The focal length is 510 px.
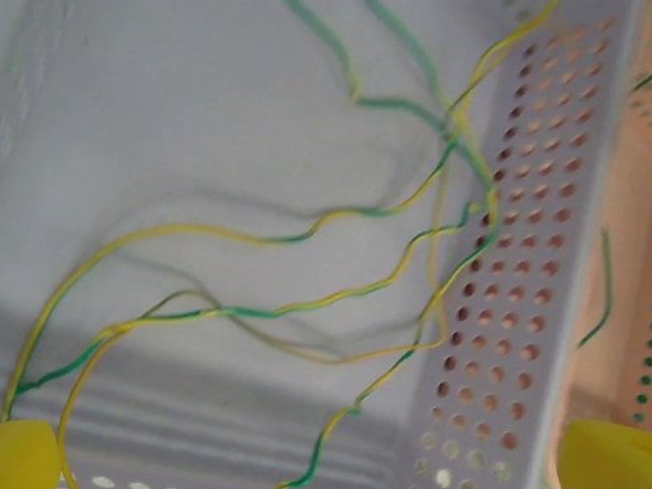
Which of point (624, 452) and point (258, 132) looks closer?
point (624, 452)

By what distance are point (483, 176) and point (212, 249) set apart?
0.587ft

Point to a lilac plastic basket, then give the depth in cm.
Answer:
(140,80), 21.6 cm

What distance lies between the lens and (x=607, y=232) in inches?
15.96

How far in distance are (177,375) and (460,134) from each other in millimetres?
218

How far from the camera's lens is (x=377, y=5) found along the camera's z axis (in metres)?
0.29

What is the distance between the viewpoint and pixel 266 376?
0.25 metres

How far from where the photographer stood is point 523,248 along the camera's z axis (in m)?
0.28

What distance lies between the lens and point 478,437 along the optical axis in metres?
0.26

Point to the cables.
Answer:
(403, 105)

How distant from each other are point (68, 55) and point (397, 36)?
0.18 m

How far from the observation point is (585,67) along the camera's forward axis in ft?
0.97

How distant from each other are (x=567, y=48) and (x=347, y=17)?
0.14 meters

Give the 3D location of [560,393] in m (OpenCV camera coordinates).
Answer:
(0.109, 0.070, 0.237)

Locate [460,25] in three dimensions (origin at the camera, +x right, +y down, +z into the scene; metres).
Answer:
(0.083, -0.137, 0.322)

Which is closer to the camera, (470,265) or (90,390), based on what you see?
(90,390)

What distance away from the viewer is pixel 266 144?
0.25 metres

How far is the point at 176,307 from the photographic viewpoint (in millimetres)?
224

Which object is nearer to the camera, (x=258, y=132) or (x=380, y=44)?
(x=258, y=132)
